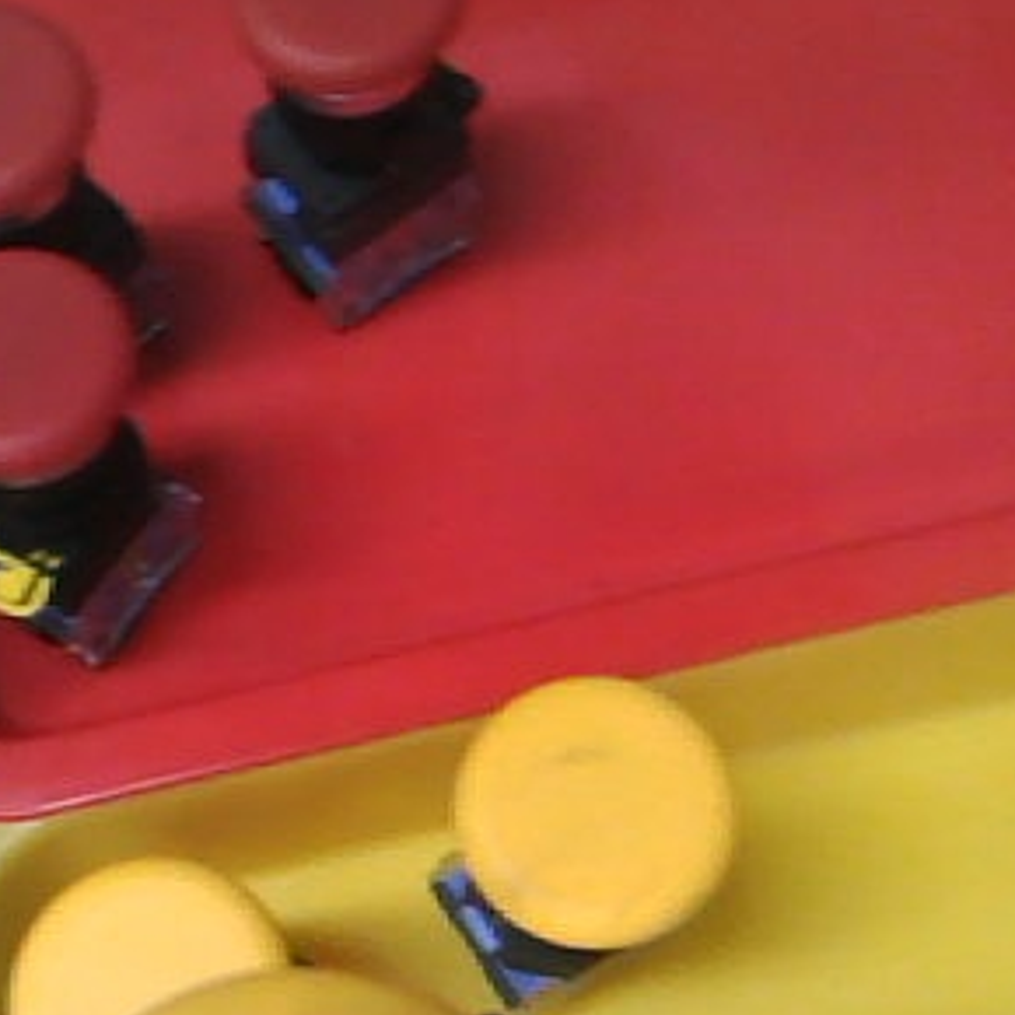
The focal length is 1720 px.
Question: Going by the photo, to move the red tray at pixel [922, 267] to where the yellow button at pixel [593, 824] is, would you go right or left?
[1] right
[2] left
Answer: 2

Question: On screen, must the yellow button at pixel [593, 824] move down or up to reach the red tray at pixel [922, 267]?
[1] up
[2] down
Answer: 1

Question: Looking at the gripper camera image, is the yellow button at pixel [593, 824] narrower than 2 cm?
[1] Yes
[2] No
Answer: 2

